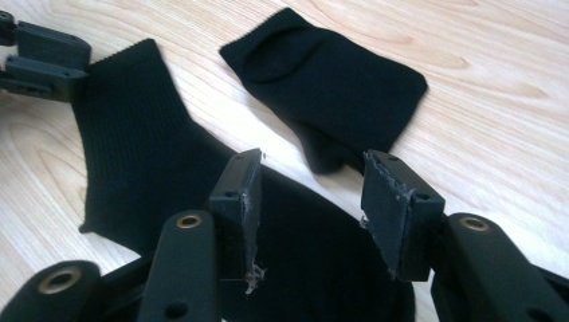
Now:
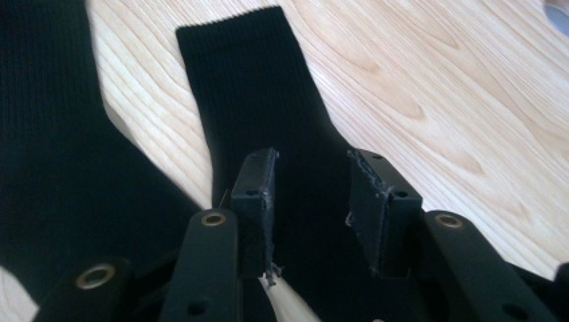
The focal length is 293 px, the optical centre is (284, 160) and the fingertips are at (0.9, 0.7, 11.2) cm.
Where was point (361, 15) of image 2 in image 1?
[380, 4]
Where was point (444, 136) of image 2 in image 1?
[494, 75]
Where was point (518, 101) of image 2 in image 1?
[556, 29]
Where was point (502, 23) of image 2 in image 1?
out of view
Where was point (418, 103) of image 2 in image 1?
[459, 56]
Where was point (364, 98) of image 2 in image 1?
[408, 65]
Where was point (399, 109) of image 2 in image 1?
[443, 65]
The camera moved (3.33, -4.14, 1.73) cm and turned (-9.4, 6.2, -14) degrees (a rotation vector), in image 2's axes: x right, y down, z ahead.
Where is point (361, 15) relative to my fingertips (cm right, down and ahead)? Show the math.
Same point in image 1: (380, 4)
Lens distortion: small
With the camera's turn undone = (380, 4) rotated by (9.4, -6.2, 14) degrees = (396, -29)
Parallax in y = -29 - 15 = -44 px
Pixels from centre = -29 - 160 = -189 px
Depth = (focal length * move down - pixels from centre * move ahead) / parallax = (293 * (-4.14) - (-189) * 1.73) / (-44) = (-1213.02 - (-326.97)) / (-44) = -886.05 / (-44) = 20.1 cm
Right of the camera: about 5.4 cm
Down from the camera: about -10.1 cm
Offset = (right, down, depth) - fingertips = (5.4, -10.1, 20.1) - (0.9, 0.7, 11.2) = (4.5, -10.8, 8.9) cm
Between the fingers? no
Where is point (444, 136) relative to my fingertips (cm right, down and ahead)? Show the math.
Same point in image 1: (494, 75)
Lens distortion: small
With the camera's turn undone = (494, 75) rotated by (9.4, -6.2, 14) degrees = (477, 78)
Parallax in y = 78 - 136 = -58 px
Pixels from centre = 78 - 160 = -82 px
Depth = (focal length * move down - pixels from centre * move ahead) / parallax = (293 * (-4.14) - (-82) * 1.73) / (-58) = (-1213.02 - (-141.86)) / (-58) = -1071.16 / (-58) = 18.5 cm
Right of the camera: about 10.3 cm
Down from the camera: about -1.6 cm
Offset = (right, down, depth) - fingertips = (10.3, -1.6, 18.5) - (0.9, 0.7, 11.2) = (9.4, -2.3, 7.3) cm
Between the fingers? no
